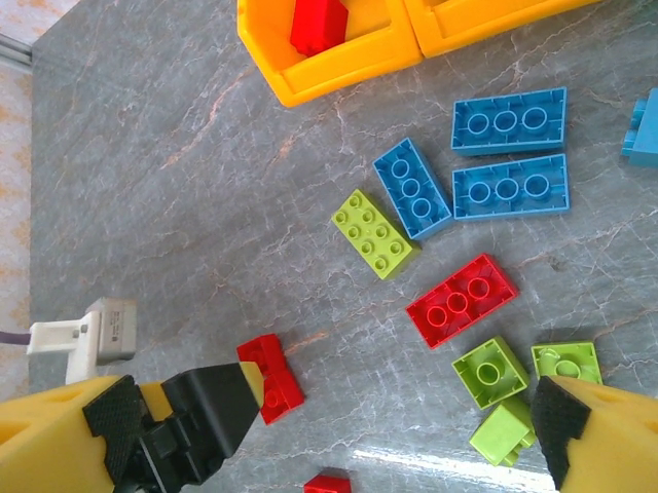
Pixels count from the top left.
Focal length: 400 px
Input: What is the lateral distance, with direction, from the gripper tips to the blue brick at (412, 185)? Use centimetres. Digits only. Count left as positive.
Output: -5.5
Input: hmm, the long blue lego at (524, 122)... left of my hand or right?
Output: right
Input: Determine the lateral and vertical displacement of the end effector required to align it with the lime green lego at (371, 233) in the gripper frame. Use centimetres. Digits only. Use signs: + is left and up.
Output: [-2.7, -4.9]
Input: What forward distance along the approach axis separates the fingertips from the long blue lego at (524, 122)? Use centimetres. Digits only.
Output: 17.4
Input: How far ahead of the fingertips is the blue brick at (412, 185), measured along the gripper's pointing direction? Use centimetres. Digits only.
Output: 20.0
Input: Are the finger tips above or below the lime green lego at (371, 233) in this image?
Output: below
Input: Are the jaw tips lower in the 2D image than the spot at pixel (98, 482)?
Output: no
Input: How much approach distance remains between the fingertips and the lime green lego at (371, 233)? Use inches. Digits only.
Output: 7.7
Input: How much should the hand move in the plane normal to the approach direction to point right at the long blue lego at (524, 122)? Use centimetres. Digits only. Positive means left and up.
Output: [-11.2, 3.3]
